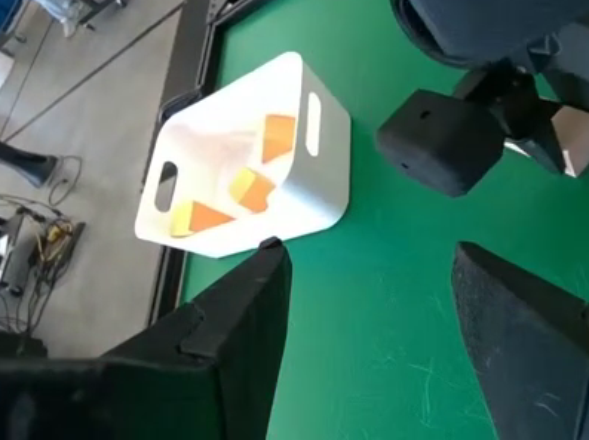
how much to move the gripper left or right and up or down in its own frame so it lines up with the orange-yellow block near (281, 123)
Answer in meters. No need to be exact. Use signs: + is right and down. (-0.06, 0.06)
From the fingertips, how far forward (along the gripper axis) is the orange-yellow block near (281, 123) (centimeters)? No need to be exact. 38
